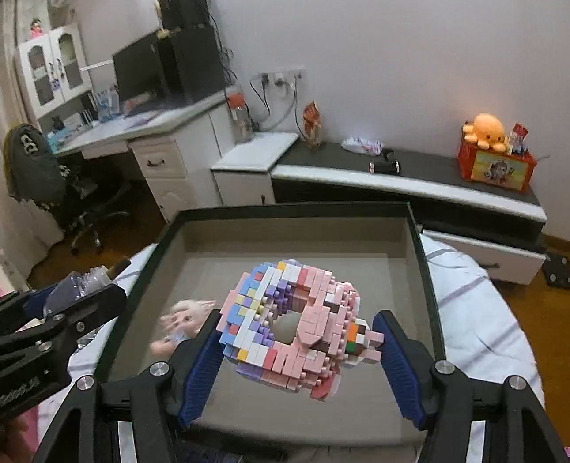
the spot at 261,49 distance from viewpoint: 111 centimetres
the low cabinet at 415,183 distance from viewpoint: 94 centimetres
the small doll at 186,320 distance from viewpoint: 22 centimetres
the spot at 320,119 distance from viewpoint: 125 centimetres
